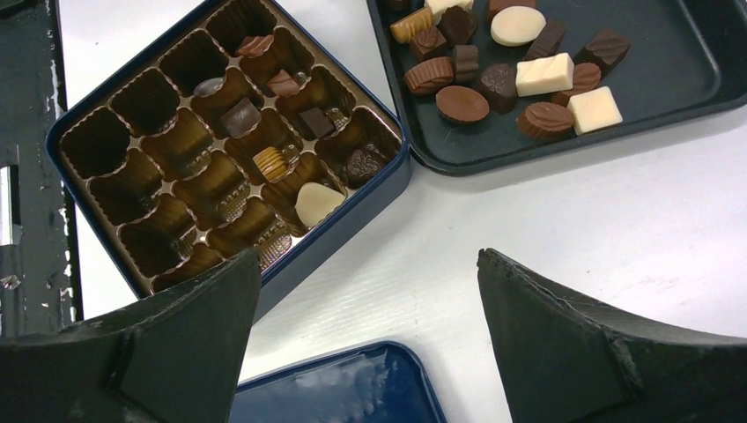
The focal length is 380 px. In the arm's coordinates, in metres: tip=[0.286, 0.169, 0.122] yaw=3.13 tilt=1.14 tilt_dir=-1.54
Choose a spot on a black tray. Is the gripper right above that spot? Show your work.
Black tray: pixel (677, 81)
Spot straight below the gripper: (386, 278)
Gap right in the image ≈ 0.210 m
Gap up in the image ≈ 0.135 m
Image right, in the arm's axes = (cos(yaw), sin(yaw)) = (cos(3.13), sin(3.13)) = (-1.000, 0.012)
Image up, in the arm's axes = (-sin(yaw), cos(yaw)) = (-0.012, -1.000)
Move = gap right × image right + gap up × image up = 0.210 × (-1.000, 0.012) + 0.135 × (-0.012, -1.000) = (-0.212, -0.132) m
New position = tip + move = (0.286, 0.169) + (-0.212, -0.132) = (0.074, 0.037) m
Distance to move = √((-0.212)² + (-0.132)²) = 0.250 m
Lined up (within 0.02 m)? 0.250 ≥ 0.02, so no
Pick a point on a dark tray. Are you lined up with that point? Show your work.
Dark tray: pixel (361, 385)
Spot straight below the gripper: (386, 278)
Gap right in the image ≈ -0.016 m
Gap up in the image ≈ -0.068 m
Image right, in the arm's axes = (cos(yaw), sin(yaw)) = (cos(3.13), sin(3.13)) = (-1.000, 0.012)
Image up, in the arm's axes = (-sin(yaw), cos(yaw)) = (-0.012, -1.000)
Move = gap right × image right + gap up × image up = -0.016 × (-1.000, 0.012) + (-0.068) × (-0.012, -1.000) = (0.017, 0.068) m
New position = tip + move = (0.286, 0.169) + (0.017, 0.068) = (0.303, 0.237) m
Distance to move = √(0.017² + 0.068²) = 0.070 m
Lined up (within 0.02 m)? 0.070 ≥ 0.02, so no
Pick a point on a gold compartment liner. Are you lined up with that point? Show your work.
Gold compartment liner: pixel (188, 206)
Spot straight below the gripper: (386, 278)
Gap right in the image ≈ -0.126 m
Gap up in the image ≈ 0.045 m
Image right, in the arm's axes = (cos(yaw), sin(yaw)) = (cos(3.13), sin(3.13)) = (-1.000, 0.012)
Image up, in the arm's axes = (-sin(yaw), cos(yaw)) = (-0.012, -1.000)
Move = gap right × image right + gap up × image up = -0.126 × (-1.000, 0.012) + 0.045 × (-0.012, -1.000) = (0.125, -0.047) m
New position = tip + move = (0.286, 0.169) + (0.125, -0.047) = (0.411, 0.122) m
Distance to move = √(0.125² + (-0.047)²) = 0.134 m
Lined up (within 0.02 m)? 0.134 ≥ 0.02, so no
